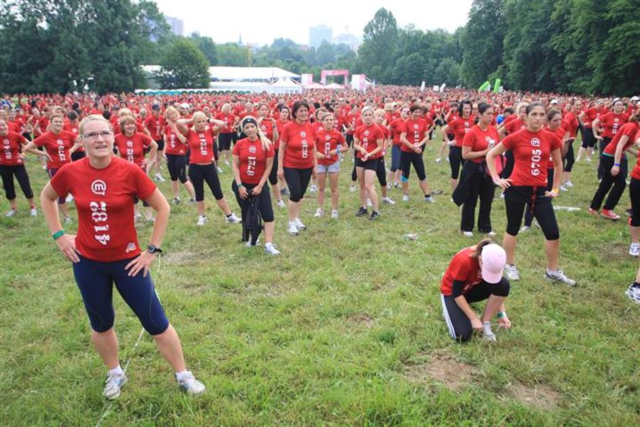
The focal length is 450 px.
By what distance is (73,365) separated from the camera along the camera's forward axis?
425 centimetres

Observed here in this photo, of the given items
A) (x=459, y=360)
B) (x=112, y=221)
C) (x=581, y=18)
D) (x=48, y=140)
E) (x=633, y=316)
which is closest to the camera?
(x=112, y=221)

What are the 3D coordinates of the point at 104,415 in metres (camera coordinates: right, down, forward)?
(-1.71, 1.60, 3.55)

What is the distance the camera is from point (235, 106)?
59.3 ft

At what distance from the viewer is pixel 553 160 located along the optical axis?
5.91 m

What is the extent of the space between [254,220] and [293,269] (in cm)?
114

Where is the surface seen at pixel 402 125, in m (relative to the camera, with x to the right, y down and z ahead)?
(1.87, -2.01, 10.17)

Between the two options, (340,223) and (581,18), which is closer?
(340,223)

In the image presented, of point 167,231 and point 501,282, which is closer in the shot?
point 501,282

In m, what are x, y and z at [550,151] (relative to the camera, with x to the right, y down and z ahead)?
(2.88, -0.78, 5.59)

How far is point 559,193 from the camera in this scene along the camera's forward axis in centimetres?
1064

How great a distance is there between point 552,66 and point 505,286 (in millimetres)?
50087

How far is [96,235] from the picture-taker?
10.9ft

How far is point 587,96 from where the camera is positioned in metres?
36.8

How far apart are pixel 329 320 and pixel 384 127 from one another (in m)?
5.61

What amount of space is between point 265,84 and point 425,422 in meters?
65.2

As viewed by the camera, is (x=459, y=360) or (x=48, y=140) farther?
(x=48, y=140)

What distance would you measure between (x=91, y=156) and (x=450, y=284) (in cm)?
349

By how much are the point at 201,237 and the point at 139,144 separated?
2.09m

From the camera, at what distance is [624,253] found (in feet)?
22.5

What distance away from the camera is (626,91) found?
115 feet

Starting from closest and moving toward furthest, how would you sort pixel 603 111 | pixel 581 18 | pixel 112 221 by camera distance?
pixel 112 221
pixel 603 111
pixel 581 18

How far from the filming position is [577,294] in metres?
5.49
